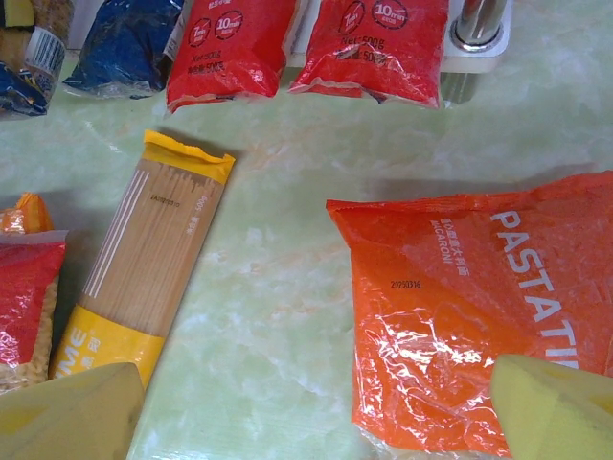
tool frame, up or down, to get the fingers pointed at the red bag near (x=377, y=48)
up
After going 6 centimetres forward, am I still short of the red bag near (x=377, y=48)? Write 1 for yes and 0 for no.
1
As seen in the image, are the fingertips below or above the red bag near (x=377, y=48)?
below
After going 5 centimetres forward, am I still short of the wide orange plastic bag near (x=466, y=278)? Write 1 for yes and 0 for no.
1
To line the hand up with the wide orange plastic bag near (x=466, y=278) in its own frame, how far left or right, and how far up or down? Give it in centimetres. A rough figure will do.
right: 9, down: 4
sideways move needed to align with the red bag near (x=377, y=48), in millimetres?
right: 36
